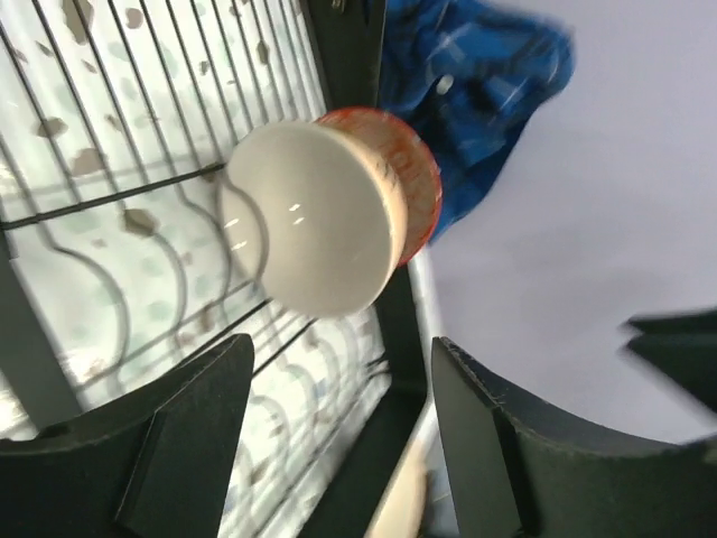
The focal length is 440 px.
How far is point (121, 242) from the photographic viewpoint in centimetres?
22.5

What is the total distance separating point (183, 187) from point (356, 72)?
16.5 cm

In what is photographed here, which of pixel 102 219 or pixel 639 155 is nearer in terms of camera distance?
pixel 102 219

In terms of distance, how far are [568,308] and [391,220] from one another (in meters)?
0.50

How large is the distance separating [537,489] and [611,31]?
0.58m

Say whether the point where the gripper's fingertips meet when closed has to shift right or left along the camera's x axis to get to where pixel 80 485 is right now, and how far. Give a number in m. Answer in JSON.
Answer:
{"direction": "left", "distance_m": 0.030}

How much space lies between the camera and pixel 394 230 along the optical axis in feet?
0.73

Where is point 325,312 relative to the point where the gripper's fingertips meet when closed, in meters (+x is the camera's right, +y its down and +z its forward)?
(-0.016, -0.001, 0.112)

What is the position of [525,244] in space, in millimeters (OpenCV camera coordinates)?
(226, -39, 614)

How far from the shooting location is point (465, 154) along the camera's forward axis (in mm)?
527

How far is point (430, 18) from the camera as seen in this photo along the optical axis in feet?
1.30

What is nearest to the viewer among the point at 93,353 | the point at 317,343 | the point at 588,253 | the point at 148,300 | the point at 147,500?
the point at 147,500

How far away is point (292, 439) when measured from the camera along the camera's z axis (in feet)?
1.11

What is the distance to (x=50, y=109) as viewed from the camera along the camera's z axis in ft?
0.65

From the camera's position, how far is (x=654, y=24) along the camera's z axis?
1.532 feet

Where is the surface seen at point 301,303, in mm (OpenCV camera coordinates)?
(-39, 19, 266)

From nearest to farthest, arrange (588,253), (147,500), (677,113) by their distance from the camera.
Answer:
(147,500), (677,113), (588,253)

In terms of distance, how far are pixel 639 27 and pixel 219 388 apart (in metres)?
0.58

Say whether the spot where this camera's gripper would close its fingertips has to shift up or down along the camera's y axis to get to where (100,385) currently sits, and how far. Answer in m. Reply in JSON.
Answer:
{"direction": "down", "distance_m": 0.031}

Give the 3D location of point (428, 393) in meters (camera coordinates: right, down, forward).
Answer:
(0.060, 0.117, 0.420)

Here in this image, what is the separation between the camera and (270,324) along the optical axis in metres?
0.32

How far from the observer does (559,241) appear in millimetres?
593

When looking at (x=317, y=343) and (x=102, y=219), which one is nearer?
(x=102, y=219)

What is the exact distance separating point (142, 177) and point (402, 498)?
1.339 feet

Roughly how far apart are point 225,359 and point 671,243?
594mm

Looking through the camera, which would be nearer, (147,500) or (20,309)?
(147,500)

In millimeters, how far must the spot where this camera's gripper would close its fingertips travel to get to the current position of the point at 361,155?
106
